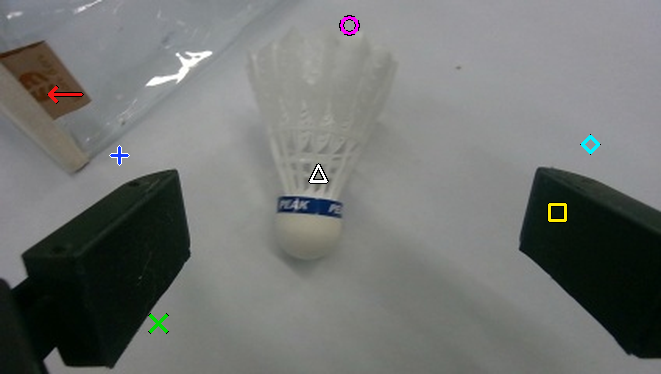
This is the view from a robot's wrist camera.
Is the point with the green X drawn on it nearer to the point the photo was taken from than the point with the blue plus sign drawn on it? Yes
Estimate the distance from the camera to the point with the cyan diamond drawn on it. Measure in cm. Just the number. 15.4
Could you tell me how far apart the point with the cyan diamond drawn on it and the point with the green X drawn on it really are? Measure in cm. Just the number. 20.4
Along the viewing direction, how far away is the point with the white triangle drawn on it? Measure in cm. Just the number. 13.5
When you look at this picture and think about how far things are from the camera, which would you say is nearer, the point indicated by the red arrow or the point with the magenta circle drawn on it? point indicated by the red arrow
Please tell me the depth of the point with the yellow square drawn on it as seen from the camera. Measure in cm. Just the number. 7.7
